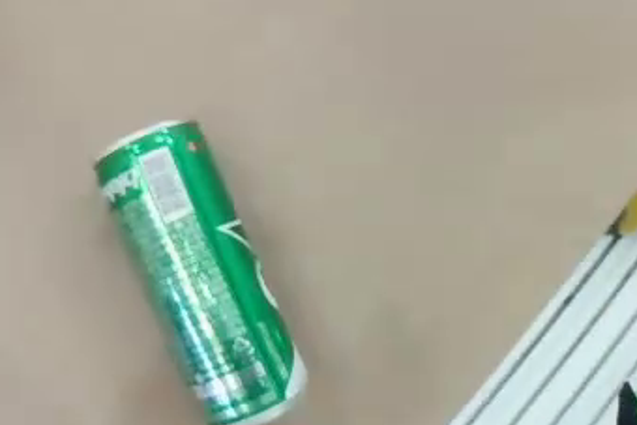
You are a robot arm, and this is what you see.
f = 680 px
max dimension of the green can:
134 millimetres.
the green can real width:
49 millimetres.
